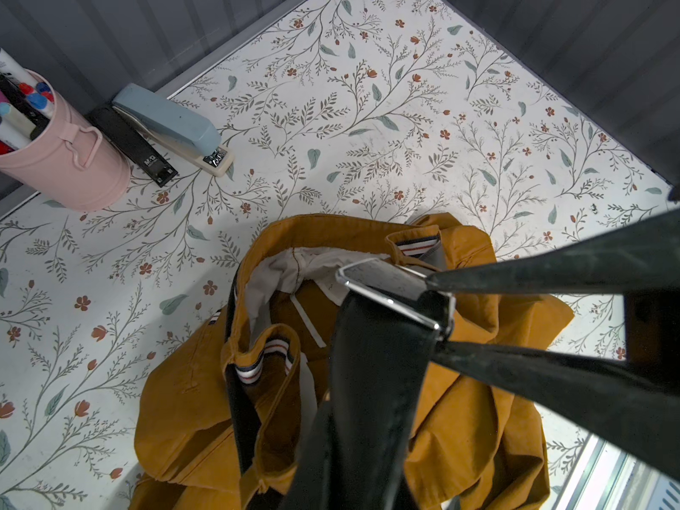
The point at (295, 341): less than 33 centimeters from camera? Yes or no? Yes
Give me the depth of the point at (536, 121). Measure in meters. 0.466 meters
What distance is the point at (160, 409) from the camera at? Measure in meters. 0.262 meters
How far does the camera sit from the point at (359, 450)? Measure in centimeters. 7.0 centimeters
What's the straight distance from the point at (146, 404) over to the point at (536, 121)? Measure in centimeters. 63.8 centimeters
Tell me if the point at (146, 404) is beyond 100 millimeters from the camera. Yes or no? Yes
